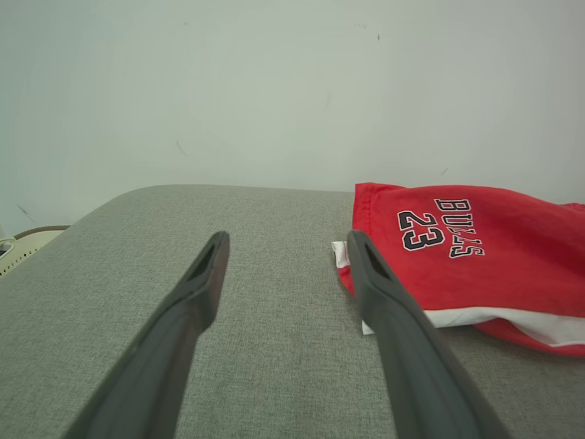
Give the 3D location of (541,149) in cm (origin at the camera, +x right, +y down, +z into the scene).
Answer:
(48.9, -13.8, 57.8)

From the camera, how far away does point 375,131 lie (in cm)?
57.9

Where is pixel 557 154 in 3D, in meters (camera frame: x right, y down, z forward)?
(0.525, -0.128, 0.581)

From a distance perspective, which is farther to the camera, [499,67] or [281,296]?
[499,67]

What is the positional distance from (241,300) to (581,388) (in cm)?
24.6

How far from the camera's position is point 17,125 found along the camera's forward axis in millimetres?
607

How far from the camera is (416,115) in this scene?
56.3 cm

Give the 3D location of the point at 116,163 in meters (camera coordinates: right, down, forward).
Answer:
(-0.390, -0.124, 0.632)

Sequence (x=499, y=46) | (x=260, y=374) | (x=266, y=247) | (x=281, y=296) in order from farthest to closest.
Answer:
(x=499, y=46)
(x=266, y=247)
(x=281, y=296)
(x=260, y=374)

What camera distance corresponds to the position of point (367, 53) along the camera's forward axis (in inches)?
20.50

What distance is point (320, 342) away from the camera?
0.216 metres

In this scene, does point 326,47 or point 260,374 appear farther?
point 326,47

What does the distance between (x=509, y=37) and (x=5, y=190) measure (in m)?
1.121

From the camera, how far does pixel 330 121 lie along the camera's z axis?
1.887 ft

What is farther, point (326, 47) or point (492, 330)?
point (326, 47)

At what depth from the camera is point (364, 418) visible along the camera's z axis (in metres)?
0.176

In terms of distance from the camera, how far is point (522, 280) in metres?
0.209

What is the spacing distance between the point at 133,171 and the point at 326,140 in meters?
0.425

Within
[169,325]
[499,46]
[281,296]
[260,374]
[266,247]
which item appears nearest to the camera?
[169,325]

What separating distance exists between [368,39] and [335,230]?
1.244ft

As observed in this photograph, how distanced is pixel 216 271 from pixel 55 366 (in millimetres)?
200

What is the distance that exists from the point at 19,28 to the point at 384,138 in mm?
749

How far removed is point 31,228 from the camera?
688mm
